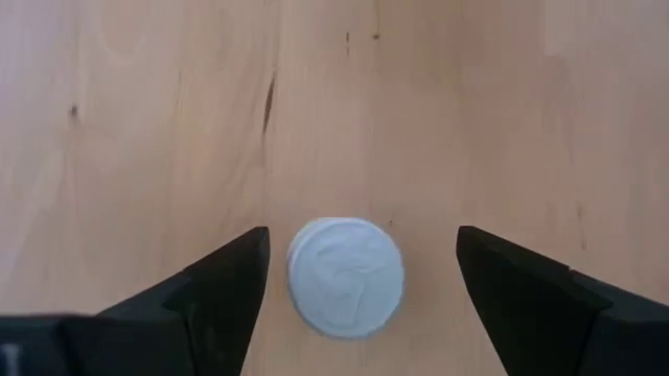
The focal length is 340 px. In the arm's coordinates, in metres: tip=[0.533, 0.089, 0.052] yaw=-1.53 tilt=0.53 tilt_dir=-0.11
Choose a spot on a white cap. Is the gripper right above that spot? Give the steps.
White cap: at (345, 259)
Where the gripper would land: (366, 246)
Offset right in the picture ≈ -0.009 m
Offset up in the picture ≈ -0.004 m
Picture right, in the arm's axes = (cos(yaw), sin(yaw)) = (cos(-1.53), sin(-1.53)) = (0.041, -0.999)
Picture up, in the arm's axes = (-sin(yaw), cos(yaw)) = (0.999, 0.041)
Move = offset right × picture right + offset up × picture up = -0.009 × (0.041, -0.999) + (-0.004) × (0.999, 0.041) = (-0.004, 0.009) m
Target = tip + move = (0.533, 0.089) + (-0.004, 0.009) = (0.529, 0.098) m
Distance to move = √((-0.004)² + 0.009²) = 0.010 m
Lined up (within 0.02 m)? 0.010 < 0.02, so yes
